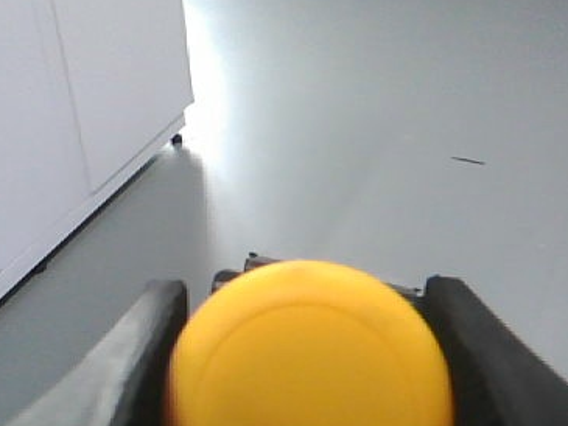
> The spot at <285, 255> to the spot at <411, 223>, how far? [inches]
13.1 in.
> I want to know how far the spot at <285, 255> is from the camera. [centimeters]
182.1 cm.
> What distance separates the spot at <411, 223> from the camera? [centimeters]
190.7 cm.
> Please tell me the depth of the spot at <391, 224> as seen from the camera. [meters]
1.904 m.
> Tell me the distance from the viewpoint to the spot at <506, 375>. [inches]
3.5 in.
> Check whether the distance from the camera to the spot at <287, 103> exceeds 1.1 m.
Yes.
